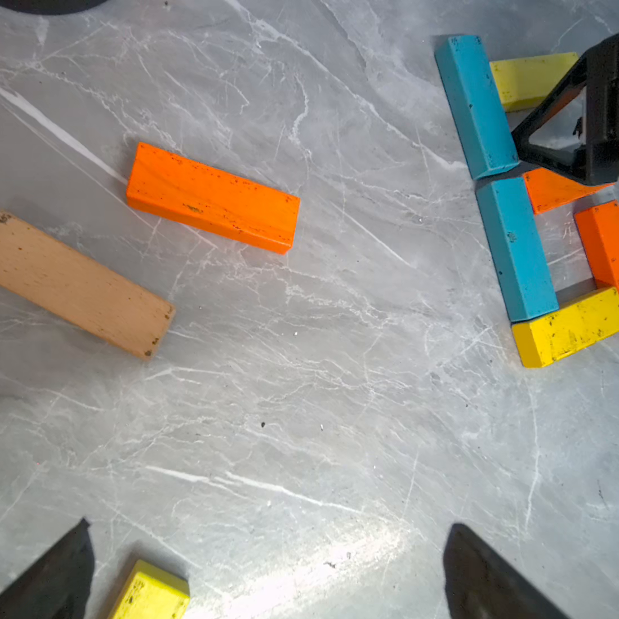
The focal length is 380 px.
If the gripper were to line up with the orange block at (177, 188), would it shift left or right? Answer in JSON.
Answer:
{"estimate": "left"}
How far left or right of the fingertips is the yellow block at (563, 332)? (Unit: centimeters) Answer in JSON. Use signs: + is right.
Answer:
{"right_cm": 19.6}
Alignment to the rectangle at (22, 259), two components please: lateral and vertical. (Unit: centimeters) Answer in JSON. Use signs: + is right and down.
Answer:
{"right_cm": -11.3, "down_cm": -3.8}
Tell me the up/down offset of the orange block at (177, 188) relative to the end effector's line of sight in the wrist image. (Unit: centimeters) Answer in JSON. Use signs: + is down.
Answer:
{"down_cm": -6.2}
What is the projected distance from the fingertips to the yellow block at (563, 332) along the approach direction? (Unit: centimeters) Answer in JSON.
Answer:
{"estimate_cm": 16.4}
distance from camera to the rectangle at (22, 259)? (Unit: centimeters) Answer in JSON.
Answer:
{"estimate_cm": 17.1}
